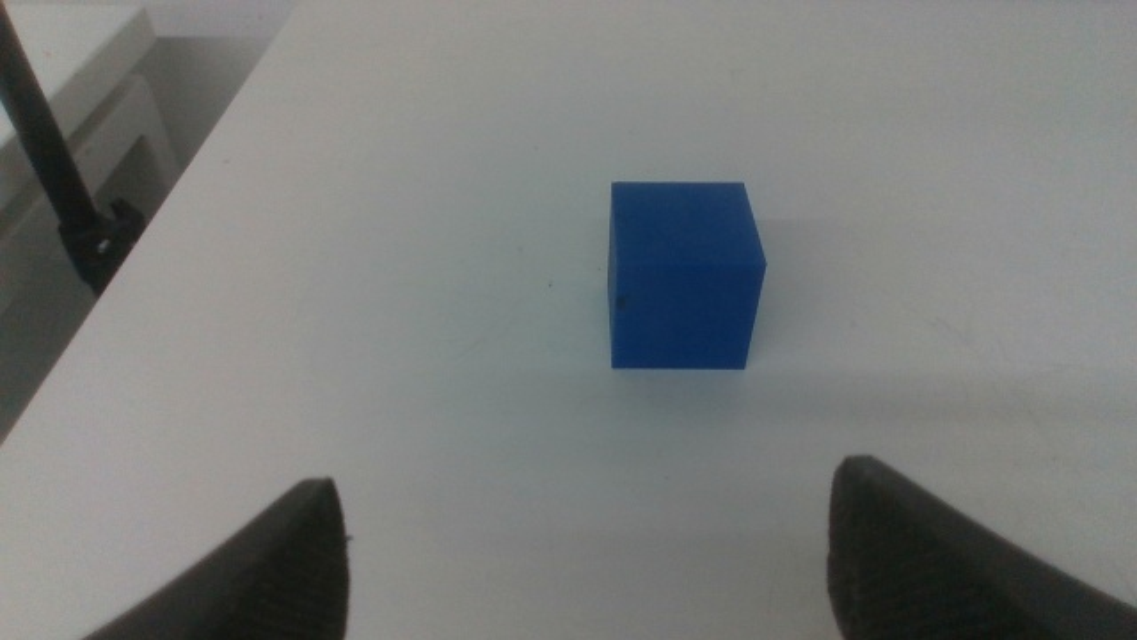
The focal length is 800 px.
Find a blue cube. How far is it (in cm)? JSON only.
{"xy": [686, 276], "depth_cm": 25.7}
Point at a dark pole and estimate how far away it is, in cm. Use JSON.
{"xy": [52, 160], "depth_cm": 42.4}
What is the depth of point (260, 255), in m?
0.341
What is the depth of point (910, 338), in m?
0.297
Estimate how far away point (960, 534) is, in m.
0.091
